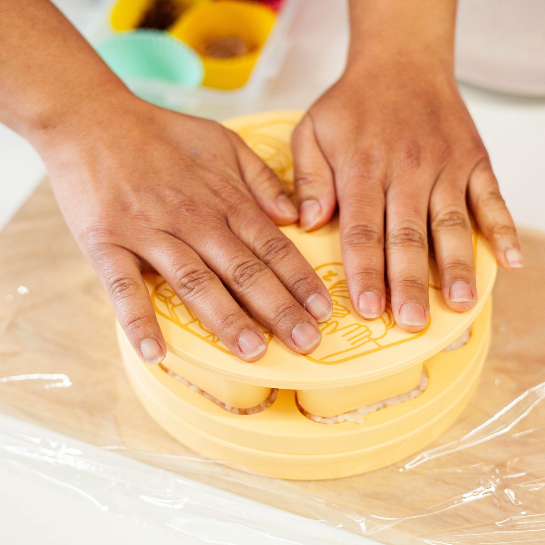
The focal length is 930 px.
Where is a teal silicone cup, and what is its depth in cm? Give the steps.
Location: (151, 60)
Edges: (97, 46), (204, 73)
Span in pixels = √((204 − 97)² + (73 − 46)²) = 110 px
Physical span ≈ 7.5 cm
Distance = focal length × physical span / span in pixels = 930 × 7.5 / 110 = 63.4 cm
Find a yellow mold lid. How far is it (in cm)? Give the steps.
Location: (333, 346)
Edges: (145, 275), (445, 346)
Span in pixels = √((445 − 145)² + (346 − 275)²) = 308 px
Physical span ≈ 13.0 cm
Distance = focal length × physical span / span in pixels = 930 × 13.0 / 308 = 39.3 cm
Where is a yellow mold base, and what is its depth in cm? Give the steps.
Location: (308, 438)
Edges: (166, 429), (463, 407)
Span in pixels = √((463 − 166)² + (429 − 407)²) = 298 px
Physical span ≈ 13.4 cm
Distance = focal length × physical span / span in pixels = 930 × 13.4 / 298 = 41.8 cm
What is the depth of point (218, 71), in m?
0.62
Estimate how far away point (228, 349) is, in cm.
38.7
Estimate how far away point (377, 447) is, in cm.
41.2
